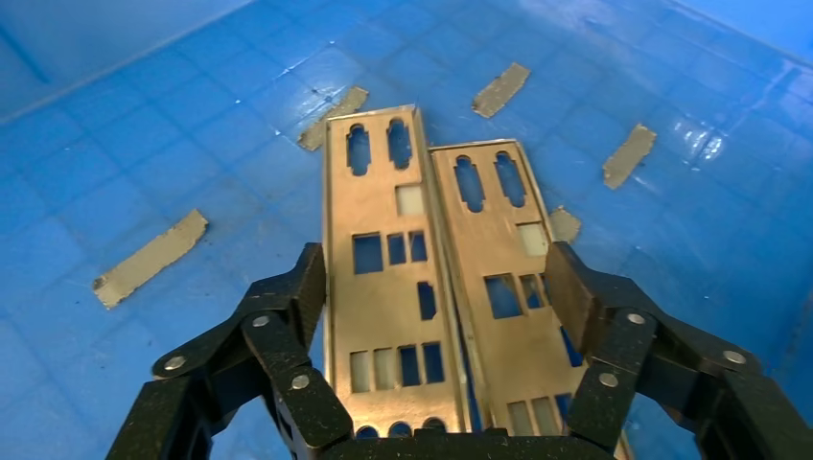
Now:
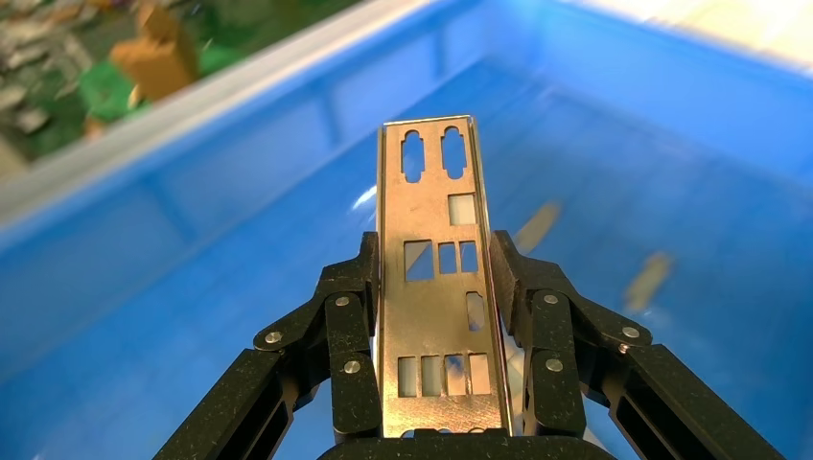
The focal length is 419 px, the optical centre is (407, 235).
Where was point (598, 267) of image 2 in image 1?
[571, 140]
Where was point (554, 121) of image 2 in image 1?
out of view
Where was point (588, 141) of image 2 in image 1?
[564, 2]
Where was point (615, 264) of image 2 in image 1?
[591, 136]
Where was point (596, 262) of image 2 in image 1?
[569, 134]
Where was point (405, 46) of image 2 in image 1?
out of view
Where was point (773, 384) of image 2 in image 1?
[767, 266]
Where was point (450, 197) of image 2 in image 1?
moved
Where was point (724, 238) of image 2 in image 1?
[719, 109]
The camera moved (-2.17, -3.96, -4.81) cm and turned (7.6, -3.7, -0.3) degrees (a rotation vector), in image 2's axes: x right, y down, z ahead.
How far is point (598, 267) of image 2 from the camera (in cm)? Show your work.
Match in image 1: (571, 140)
Lens distortion: small
Without the rotation = (571, 140) rotated by (-7.6, 3.7, 0.3) degrees = (600, 196)
Parallax in y = 196 - 267 = -71 px
Pixels from centre = 196 - 235 = -39 px
Depth = (focal length * move down - pixels from centre * move ahead) / parallax = (419 * (-3.96) - (-39) * (-4.81)) / (-71) = (-1659.24 - 187.59) / (-71) = -1846.83 / (-71) = 26.0 cm
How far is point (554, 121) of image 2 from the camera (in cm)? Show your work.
Match in image 1: out of view, so can't triangulate
Estimated depth ~ 34.2 cm
